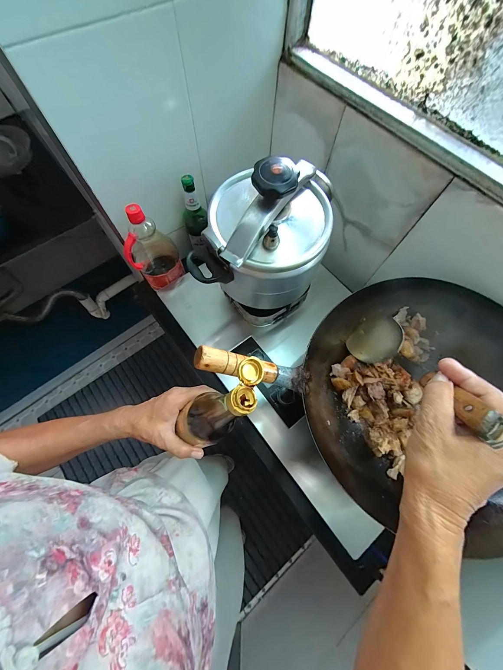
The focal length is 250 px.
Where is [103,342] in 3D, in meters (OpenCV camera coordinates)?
(-0.870, 0.045, 1.476)

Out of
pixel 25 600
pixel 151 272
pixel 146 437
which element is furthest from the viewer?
pixel 151 272

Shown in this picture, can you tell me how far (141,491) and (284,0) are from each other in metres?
0.90

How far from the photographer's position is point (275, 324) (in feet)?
2.29

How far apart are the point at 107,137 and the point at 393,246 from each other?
0.76 m

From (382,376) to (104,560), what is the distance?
0.46 meters

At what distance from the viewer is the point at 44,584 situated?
16.6 centimetres

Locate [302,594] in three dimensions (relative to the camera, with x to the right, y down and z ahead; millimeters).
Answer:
(196, 1008, 974)

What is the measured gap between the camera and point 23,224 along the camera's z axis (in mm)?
867

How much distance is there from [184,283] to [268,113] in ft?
1.67

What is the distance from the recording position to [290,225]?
446 millimetres

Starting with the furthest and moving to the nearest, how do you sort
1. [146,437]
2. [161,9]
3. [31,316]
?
[31,316], [161,9], [146,437]

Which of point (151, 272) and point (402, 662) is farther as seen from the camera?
point (151, 272)

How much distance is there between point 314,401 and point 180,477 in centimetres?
27.2

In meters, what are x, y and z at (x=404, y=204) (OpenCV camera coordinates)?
(0.309, -0.264, 0.508)

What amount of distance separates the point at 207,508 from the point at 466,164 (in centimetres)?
72.3

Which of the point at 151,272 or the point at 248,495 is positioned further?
the point at 248,495

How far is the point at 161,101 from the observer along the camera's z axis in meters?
0.57

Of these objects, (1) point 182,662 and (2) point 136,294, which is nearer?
(1) point 182,662

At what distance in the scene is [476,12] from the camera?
34.1 cm

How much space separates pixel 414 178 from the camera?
46.3 cm

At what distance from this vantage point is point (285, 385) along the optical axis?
404 millimetres

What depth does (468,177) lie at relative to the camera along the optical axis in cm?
41.3
